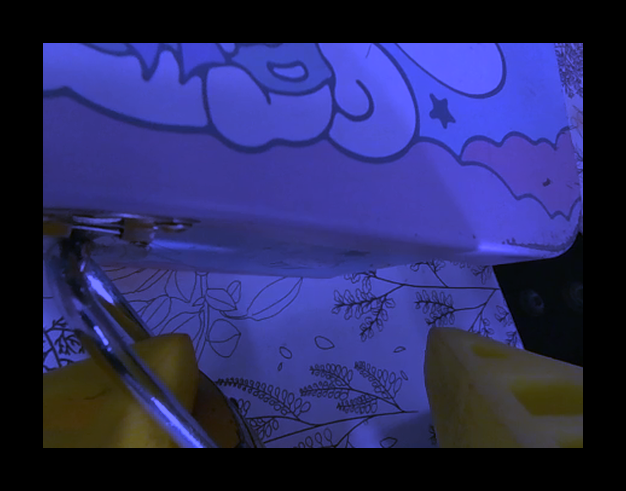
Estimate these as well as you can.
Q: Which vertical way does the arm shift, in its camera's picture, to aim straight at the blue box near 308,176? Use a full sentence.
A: From the wrist cam's viewpoint, getting the tool on the blue box near 308,176 means going up.
